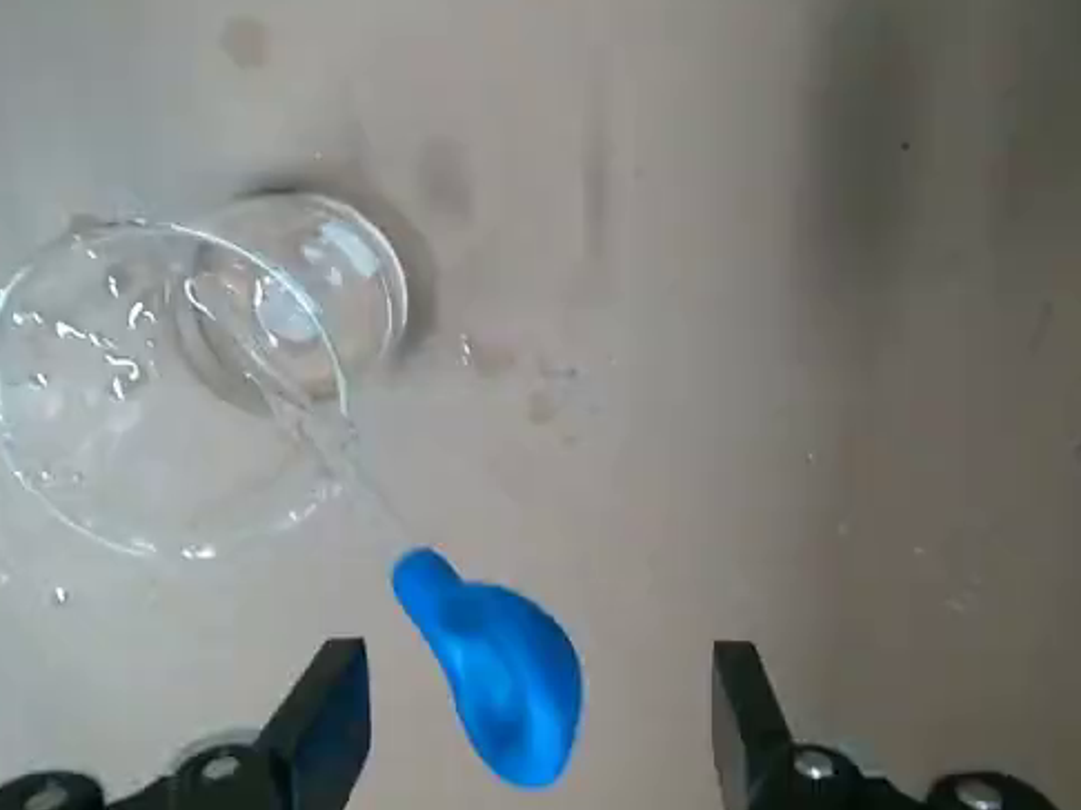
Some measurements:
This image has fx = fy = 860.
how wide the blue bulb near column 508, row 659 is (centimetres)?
About 2 cm

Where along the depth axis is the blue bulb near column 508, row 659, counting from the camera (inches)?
About 6 in

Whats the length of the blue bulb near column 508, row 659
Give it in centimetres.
About 4 cm

